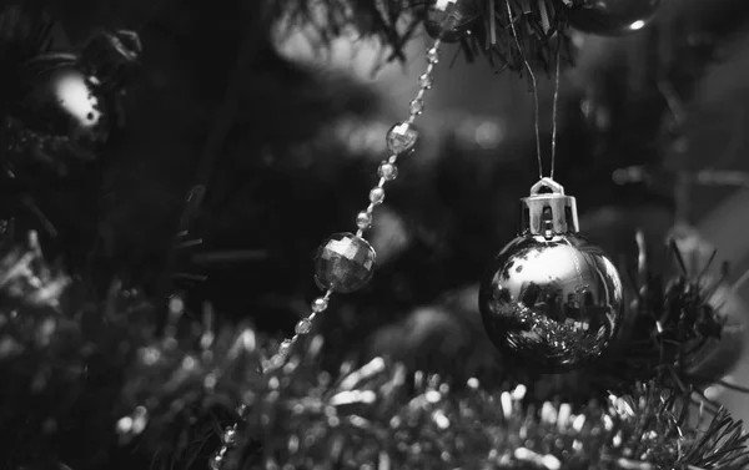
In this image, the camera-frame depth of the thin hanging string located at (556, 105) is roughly 23.7 centimeters.
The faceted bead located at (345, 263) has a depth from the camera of 20.9 centimeters.
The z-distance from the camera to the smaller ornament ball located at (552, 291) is 20.5 centimeters.
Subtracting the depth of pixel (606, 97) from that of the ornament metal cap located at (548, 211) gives -9.7 centimeters.
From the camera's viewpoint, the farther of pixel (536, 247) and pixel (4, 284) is pixel (536, 247).
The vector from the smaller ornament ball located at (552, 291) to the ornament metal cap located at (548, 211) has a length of 1.8 centimeters.
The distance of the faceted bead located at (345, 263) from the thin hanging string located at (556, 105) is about 6.4 centimeters.
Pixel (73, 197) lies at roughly 23.6 centimeters from the camera.
